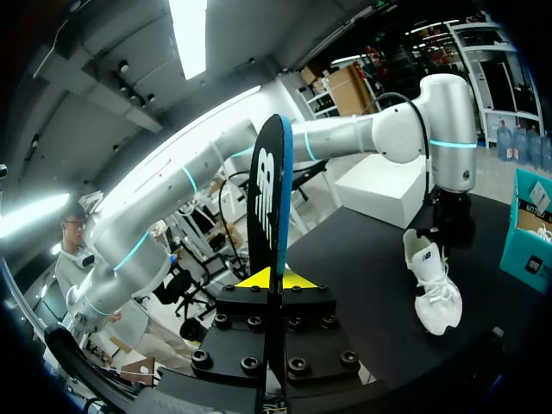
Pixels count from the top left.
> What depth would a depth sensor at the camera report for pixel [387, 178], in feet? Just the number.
2.0
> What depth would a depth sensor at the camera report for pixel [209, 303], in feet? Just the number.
6.2
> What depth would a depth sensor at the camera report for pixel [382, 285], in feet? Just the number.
1.4
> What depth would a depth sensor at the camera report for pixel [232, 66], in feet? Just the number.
12.2
